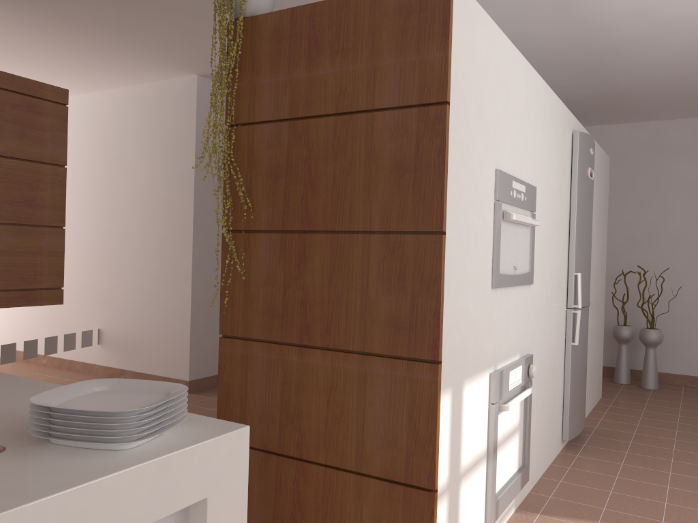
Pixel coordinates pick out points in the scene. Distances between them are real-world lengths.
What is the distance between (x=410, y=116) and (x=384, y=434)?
1.02 meters

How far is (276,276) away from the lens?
2.18 metres

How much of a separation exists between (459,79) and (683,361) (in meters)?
4.88

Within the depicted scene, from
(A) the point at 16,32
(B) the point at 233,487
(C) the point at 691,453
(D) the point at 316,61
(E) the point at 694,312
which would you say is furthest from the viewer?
(E) the point at 694,312

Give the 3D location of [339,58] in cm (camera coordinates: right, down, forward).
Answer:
(-3, -69, 205)

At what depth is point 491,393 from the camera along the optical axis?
231 centimetres

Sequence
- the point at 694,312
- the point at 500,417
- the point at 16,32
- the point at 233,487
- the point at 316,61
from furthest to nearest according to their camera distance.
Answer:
the point at 694,312 > the point at 16,32 > the point at 500,417 > the point at 316,61 > the point at 233,487

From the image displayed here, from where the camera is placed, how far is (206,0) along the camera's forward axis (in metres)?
3.31

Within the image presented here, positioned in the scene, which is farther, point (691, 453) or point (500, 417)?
point (691, 453)

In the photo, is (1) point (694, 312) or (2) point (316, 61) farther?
(1) point (694, 312)

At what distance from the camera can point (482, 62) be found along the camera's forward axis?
2.12m

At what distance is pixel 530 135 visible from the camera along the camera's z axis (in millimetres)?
2738

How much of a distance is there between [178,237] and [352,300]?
3.13m

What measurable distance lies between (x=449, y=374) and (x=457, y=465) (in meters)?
0.34

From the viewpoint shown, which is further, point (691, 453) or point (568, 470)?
point (691, 453)

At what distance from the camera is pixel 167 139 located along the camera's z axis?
16.0ft

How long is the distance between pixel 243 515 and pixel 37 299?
260 cm

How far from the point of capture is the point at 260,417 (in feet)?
7.25

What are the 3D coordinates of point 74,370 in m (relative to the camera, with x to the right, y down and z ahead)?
(-2.47, 0.98, 5.43)

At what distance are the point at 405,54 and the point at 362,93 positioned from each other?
0.61 ft

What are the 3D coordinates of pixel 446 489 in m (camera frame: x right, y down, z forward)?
(0.31, 0.74, 1.95)

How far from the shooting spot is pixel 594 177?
4368mm

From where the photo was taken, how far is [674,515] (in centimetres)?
270
